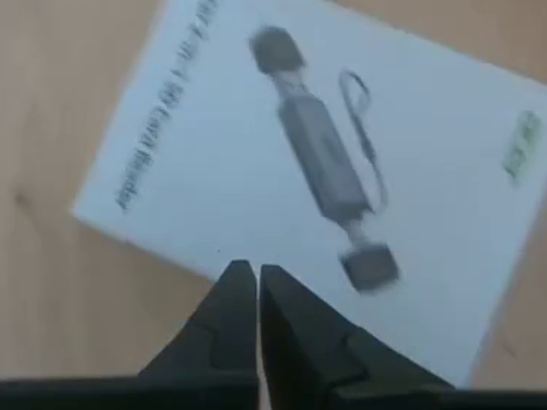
### Which has the larger depth value, the flat white printed box located at (325,168) or point (308,409)?
the flat white printed box located at (325,168)

### Which has the larger depth value, point (388,366) or point (47,11)?
point (47,11)

### I want to know how far point (322,167) is from point (335,87). Answer in cm. Roughly is fine.
approximately 2cm

### What's the depth to point (335,87), in cm? Roughly is fine.
approximately 14cm

### Quick one: depth of point (80,193), in cm? Roughly is fine.
approximately 15cm

### How far is point (322,167) from where the picture was taken, in cm? Roughly is fine.
approximately 14cm

